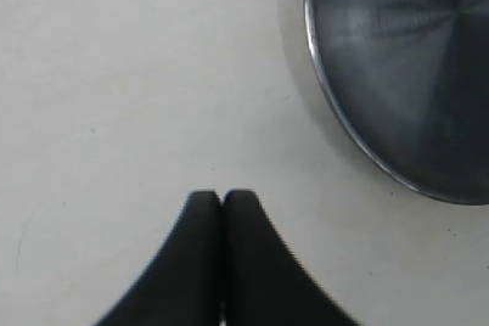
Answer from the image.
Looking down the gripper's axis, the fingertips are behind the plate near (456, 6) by 21.5 centimeters.
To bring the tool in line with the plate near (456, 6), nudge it right.
